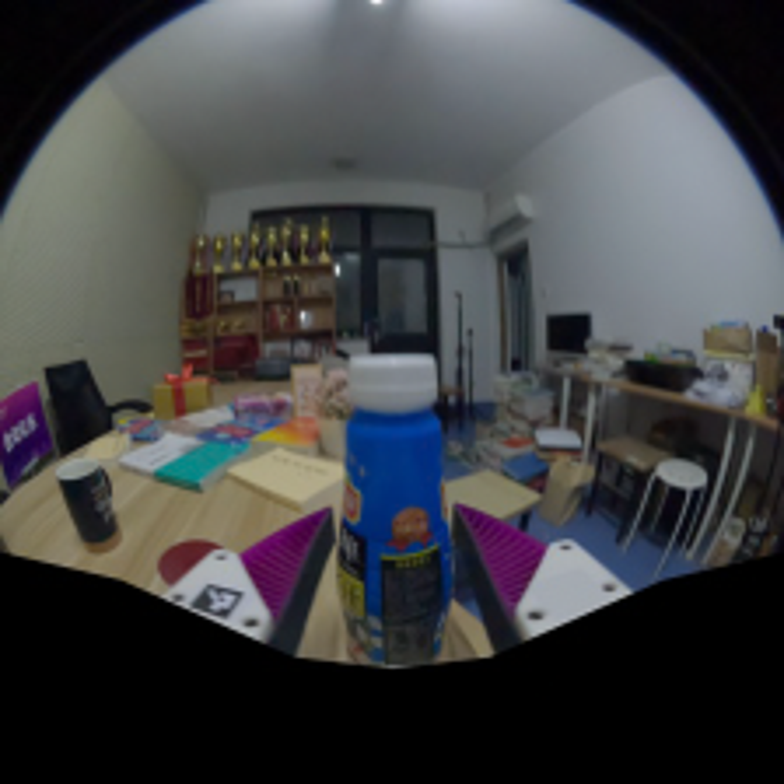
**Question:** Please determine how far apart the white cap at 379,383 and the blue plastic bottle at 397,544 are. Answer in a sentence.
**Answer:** I get 5.9 cm.

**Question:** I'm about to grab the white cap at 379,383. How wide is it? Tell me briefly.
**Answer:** The white cap at 379,383: about 2.0 cm.

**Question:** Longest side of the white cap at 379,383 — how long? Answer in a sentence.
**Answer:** My estimate is 3.1 cm.

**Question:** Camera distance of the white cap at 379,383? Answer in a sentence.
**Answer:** The camera is 10.6 cm from the white cap at 379,383.

